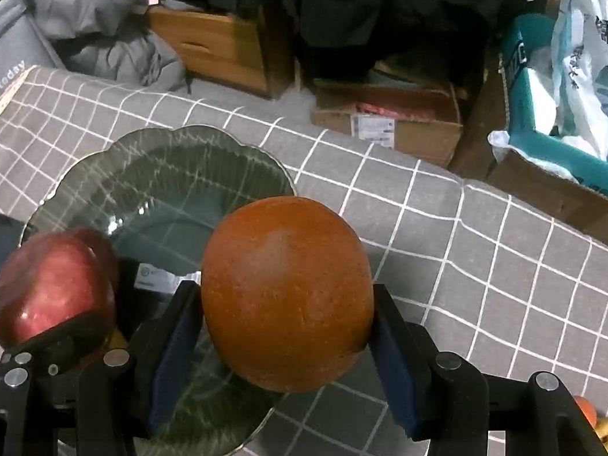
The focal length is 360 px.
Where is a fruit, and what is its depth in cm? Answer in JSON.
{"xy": [285, 272], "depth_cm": 8.8}
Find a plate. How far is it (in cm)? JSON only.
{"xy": [157, 191], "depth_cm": 29.5}
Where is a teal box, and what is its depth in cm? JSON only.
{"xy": [528, 33], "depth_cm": 37.6}
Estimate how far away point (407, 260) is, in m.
0.224
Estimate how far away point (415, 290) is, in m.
0.209
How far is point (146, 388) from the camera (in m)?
0.067
